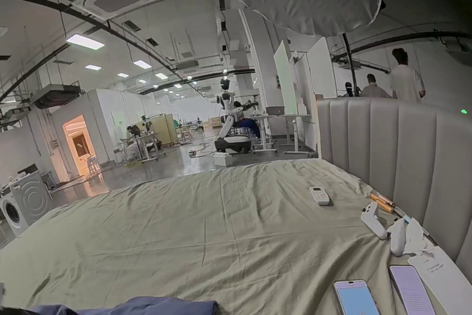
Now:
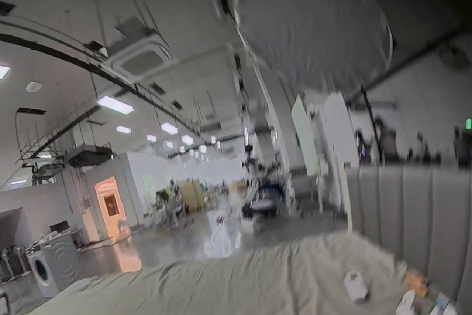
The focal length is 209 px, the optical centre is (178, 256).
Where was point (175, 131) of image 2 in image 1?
[148, 67]
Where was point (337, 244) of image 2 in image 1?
[304, 166]
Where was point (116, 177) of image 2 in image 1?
[85, 115]
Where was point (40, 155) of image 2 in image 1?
[4, 101]
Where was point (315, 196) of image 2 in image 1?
[291, 138]
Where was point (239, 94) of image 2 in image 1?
[220, 34]
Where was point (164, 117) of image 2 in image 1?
[137, 52]
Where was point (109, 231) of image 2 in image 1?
[79, 170]
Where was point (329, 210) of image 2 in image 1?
[305, 150]
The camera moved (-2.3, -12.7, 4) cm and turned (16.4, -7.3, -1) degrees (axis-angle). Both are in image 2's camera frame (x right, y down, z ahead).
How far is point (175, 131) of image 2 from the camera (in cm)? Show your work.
Match in image 1: (148, 67)
Lens distortion: too large to triangulate
Depth ~ 685.2 cm
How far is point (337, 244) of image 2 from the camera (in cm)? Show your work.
Match in image 1: (304, 166)
Lens distortion: too large to triangulate
Depth ~ 83.2 cm
